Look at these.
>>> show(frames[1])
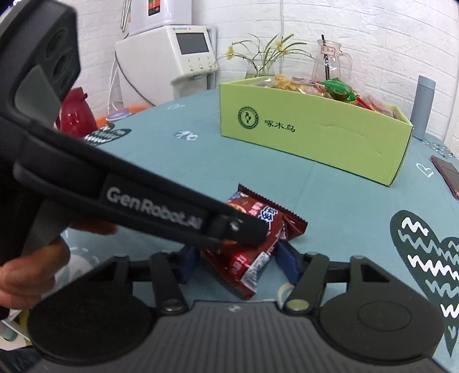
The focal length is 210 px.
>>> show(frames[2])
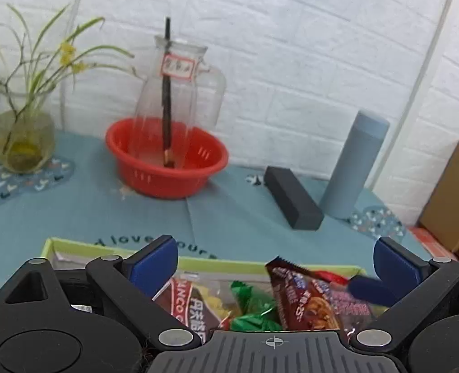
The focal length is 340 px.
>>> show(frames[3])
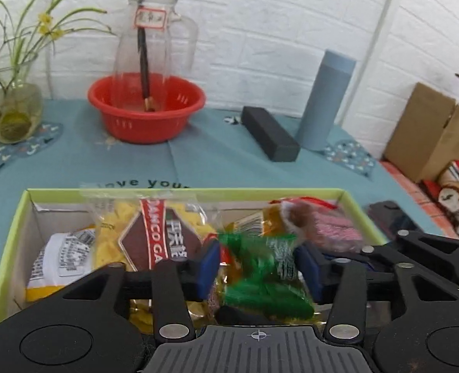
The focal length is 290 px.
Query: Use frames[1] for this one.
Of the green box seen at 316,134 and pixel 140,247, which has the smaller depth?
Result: pixel 140,247
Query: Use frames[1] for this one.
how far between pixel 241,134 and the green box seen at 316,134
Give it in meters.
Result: 0.119 m
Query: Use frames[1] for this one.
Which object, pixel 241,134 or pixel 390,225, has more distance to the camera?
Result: pixel 241,134
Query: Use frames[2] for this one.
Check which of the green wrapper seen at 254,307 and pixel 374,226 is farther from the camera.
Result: pixel 374,226
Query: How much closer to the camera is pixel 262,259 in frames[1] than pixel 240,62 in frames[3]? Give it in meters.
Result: 0.400 m
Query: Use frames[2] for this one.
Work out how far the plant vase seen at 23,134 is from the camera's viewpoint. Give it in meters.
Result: 0.411 m
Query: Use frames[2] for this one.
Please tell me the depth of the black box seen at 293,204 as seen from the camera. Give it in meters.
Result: 0.513 m
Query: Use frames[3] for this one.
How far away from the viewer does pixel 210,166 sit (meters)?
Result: 0.409 m
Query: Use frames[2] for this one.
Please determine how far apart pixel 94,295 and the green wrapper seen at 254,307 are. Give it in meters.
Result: 0.152 m
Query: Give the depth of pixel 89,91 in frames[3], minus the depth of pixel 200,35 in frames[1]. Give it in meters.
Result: -0.319 m
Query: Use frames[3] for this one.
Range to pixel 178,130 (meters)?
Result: 0.440 m
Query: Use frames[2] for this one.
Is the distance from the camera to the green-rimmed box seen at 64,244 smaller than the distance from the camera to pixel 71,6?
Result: yes
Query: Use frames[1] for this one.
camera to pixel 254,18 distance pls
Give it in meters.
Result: 0.632 m
